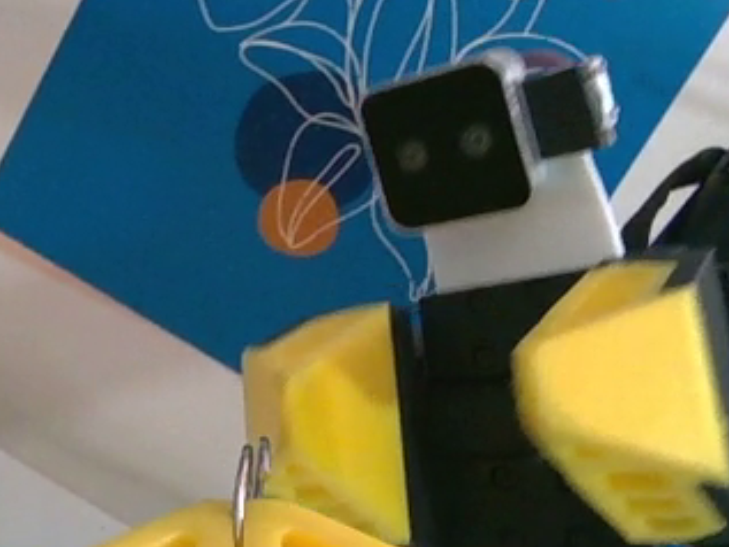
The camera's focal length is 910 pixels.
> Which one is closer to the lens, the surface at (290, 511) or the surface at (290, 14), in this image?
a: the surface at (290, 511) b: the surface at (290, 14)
a: the surface at (290, 511)
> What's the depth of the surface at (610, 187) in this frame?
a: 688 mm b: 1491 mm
a: 688 mm
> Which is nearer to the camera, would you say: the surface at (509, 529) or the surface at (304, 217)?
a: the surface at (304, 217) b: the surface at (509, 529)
b: the surface at (509, 529)
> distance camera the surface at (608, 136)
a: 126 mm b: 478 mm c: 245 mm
c: 245 mm
